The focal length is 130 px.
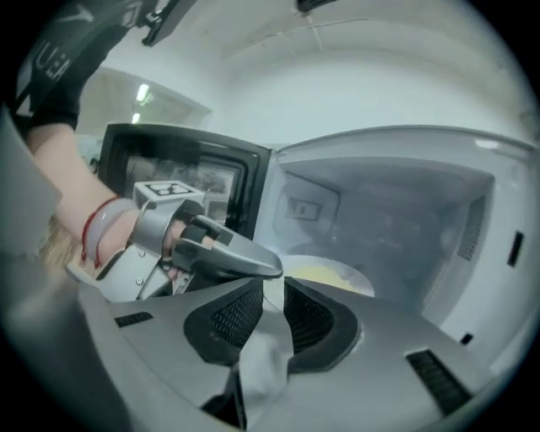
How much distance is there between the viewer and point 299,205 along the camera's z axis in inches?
12.84

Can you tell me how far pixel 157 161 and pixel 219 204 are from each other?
0.467 ft

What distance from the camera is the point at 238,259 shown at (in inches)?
3.87

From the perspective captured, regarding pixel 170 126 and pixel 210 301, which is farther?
pixel 170 126

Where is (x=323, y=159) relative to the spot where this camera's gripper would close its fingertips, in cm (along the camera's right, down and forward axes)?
(7.5, -12.6, 4.3)

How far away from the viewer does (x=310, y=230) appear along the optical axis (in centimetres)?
36.6

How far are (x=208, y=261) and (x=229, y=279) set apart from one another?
0.026 metres

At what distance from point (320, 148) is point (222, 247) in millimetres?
164

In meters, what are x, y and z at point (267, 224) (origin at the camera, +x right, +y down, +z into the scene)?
(-0.007, 0.015, 0.260)

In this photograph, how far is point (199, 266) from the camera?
0.098 metres

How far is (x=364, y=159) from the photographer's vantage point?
10.8 cm

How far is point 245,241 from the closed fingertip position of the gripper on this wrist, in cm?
3.5

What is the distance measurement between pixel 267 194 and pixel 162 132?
223mm

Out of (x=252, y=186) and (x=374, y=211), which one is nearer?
(x=252, y=186)

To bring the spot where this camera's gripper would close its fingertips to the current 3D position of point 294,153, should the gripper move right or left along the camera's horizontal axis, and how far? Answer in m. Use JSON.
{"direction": "right", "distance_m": 0.045}

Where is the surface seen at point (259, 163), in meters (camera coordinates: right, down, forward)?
(-0.021, -0.100, 0.230)

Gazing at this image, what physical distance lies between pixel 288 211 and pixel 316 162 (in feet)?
0.533

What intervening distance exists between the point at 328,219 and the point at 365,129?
0.318 m

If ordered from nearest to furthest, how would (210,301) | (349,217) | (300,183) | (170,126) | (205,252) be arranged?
(210,301) → (205,252) → (170,126) → (300,183) → (349,217)

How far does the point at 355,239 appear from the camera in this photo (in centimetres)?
33.0

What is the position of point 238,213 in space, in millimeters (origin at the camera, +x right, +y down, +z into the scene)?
(-64, -7, 248)

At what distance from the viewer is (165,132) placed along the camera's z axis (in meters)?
0.156

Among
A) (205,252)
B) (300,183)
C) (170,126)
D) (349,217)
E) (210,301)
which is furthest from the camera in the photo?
(349,217)

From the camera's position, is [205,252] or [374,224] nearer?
[205,252]

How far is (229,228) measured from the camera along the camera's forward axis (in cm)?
25.3

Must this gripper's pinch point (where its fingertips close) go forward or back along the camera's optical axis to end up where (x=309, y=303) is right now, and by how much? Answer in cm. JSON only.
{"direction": "back", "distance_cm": 3.5}

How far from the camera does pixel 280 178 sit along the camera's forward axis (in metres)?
0.245
